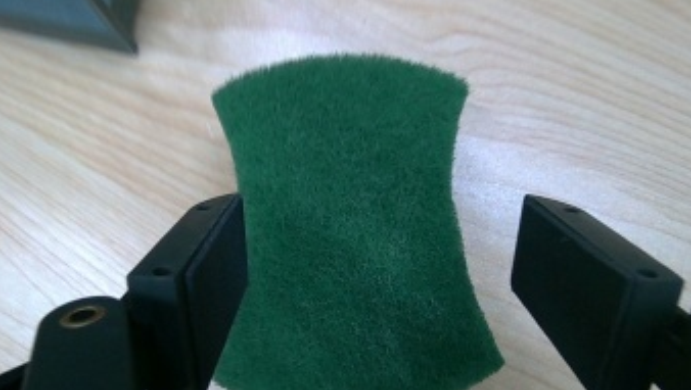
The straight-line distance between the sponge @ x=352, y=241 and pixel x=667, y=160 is 11.7 cm.
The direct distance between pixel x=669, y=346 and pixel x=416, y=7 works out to 13.9 cm.
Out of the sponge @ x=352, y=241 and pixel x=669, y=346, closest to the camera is pixel x=669, y=346.
